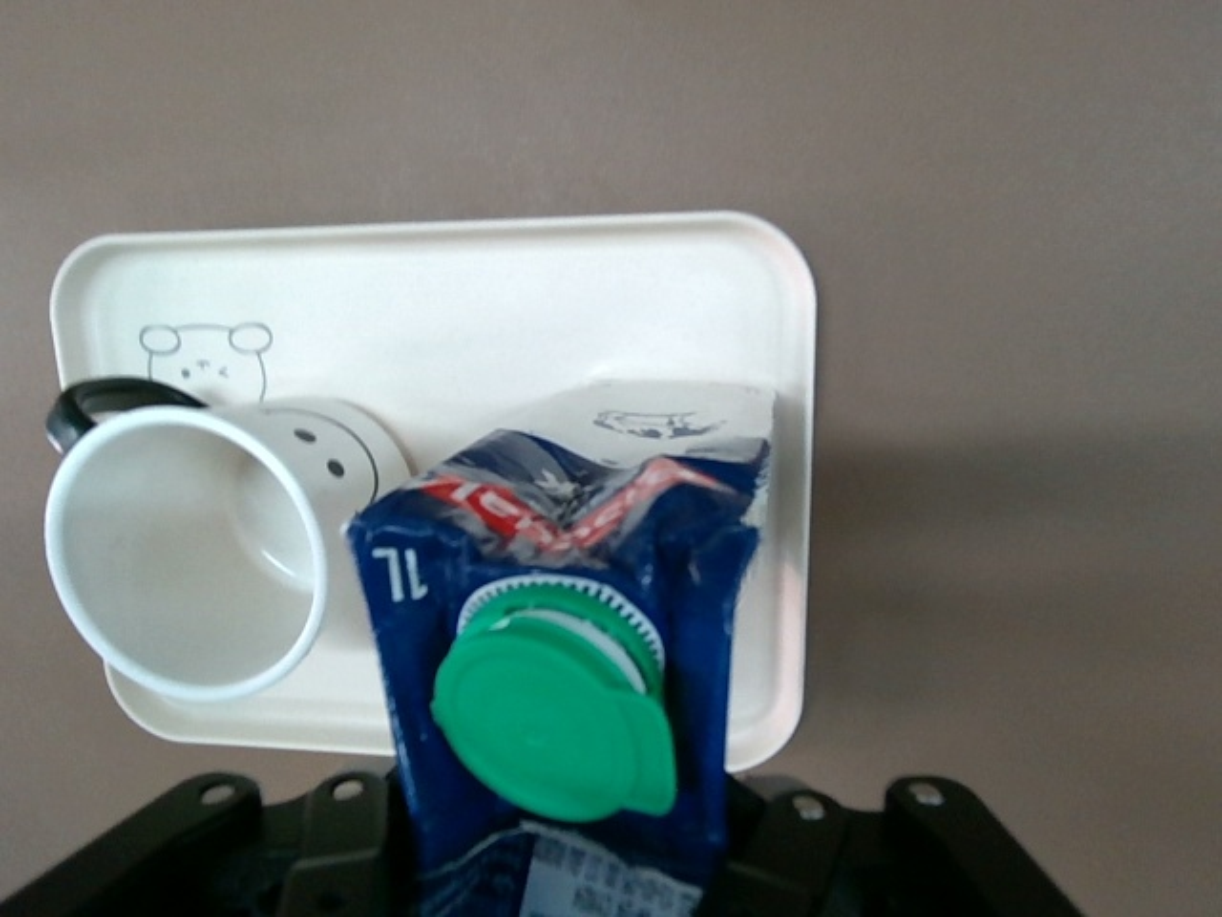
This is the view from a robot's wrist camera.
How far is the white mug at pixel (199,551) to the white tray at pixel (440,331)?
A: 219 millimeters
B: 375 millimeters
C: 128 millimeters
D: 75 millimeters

C

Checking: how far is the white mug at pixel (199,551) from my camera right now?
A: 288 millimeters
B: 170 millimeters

A

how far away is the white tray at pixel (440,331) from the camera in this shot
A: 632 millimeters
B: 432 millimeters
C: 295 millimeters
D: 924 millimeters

C

